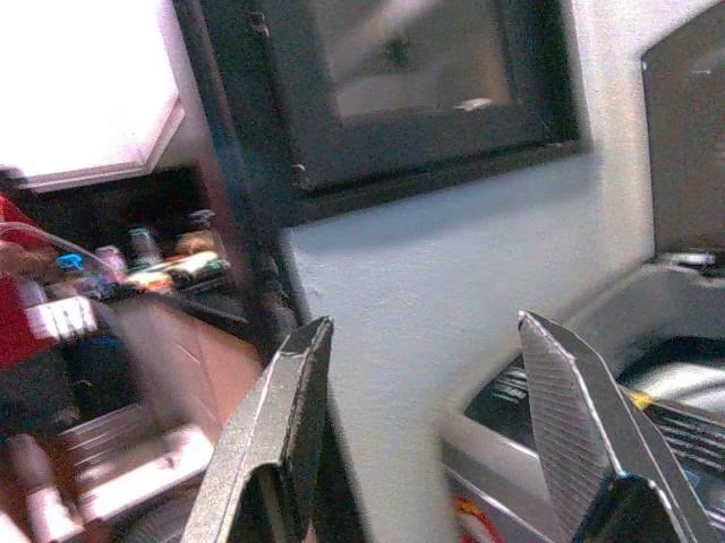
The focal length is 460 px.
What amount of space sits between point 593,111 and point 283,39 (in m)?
0.573

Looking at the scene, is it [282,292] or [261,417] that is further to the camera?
[282,292]

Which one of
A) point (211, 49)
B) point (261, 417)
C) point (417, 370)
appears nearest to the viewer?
point (261, 417)

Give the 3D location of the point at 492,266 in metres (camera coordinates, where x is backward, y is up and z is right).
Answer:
(-0.710, 0.004, 0.190)

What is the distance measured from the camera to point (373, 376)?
0.582 metres

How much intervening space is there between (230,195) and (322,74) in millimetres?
184

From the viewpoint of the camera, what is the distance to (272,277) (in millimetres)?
503

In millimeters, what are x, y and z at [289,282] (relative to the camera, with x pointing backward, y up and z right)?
(-515, -15, -87)

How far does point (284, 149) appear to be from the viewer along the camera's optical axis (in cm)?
50.6

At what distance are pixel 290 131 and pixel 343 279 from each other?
0.591 ft

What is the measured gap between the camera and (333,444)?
21.75 inches

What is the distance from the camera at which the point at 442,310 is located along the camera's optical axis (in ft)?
2.118

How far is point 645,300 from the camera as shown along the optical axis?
1.842ft

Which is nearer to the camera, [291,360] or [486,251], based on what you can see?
[291,360]

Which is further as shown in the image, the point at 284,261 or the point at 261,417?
the point at 284,261

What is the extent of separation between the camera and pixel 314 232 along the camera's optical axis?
53.7 centimetres

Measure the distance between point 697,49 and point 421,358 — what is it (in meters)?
0.482

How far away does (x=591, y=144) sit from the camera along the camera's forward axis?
836 mm

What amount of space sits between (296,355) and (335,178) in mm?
465

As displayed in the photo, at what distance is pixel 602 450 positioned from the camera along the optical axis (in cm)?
7.0

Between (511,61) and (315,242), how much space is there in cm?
46.8

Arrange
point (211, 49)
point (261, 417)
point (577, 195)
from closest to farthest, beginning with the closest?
point (261, 417)
point (211, 49)
point (577, 195)

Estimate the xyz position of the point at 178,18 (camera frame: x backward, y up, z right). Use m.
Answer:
(-0.449, 0.243, -0.184)
